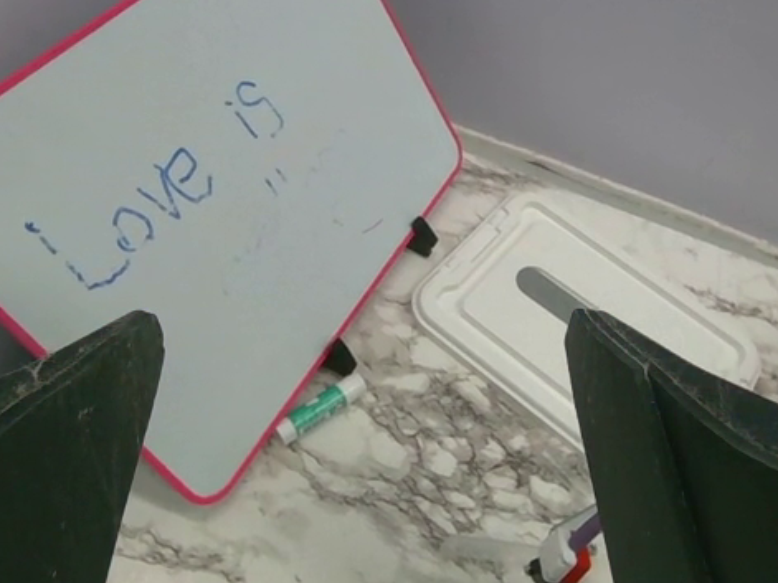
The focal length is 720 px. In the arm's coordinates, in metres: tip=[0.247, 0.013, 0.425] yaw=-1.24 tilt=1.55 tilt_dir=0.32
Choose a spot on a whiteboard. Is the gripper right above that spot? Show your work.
Whiteboard: pixel (189, 177)
Spot straight below the gripper: below the picture
Offset right in the picture ≈ -0.092 m
Offset up in the picture ≈ 0.264 m
Picture right, in the arm's axes = (cos(yaw), sin(yaw)) = (cos(-1.24), sin(-1.24)) = (0.325, -0.946)
Picture up, in the arm's axes = (-sin(yaw), cos(yaw)) = (0.946, 0.325)
Move = offset right * picture right + offset up * picture up = -0.092 * (0.325, -0.946) + 0.264 * (0.946, 0.325) = (0.220, 0.173) m
Target = tip + move = (0.247, 0.013) + (0.220, 0.173) = (0.467, 0.186) m
Distance to move = sqrt(0.220^2 + 0.173^2) = 0.280 m
Lined up (within 0.02 m)? 0.280 >= 0.02, so no
